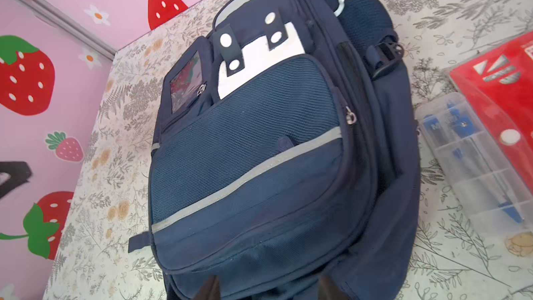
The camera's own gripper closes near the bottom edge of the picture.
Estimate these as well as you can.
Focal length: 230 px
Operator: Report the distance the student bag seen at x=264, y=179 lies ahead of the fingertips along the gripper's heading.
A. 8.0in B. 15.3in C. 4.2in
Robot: C
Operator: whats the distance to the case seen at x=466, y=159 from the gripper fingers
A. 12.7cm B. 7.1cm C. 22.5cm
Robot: C
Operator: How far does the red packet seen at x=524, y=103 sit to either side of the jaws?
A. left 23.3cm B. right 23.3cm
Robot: B
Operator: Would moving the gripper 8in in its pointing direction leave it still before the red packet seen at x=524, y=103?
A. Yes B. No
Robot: B
